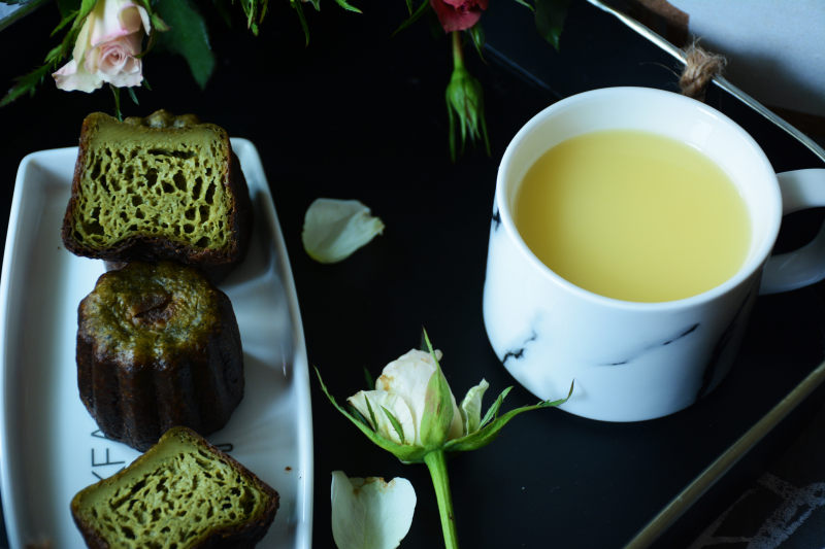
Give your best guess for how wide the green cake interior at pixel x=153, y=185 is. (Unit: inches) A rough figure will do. 2 in or so.
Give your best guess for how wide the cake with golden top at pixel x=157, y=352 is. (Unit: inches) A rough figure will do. 2 in or so.
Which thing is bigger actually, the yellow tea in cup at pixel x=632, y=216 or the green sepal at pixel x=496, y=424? The yellow tea in cup.
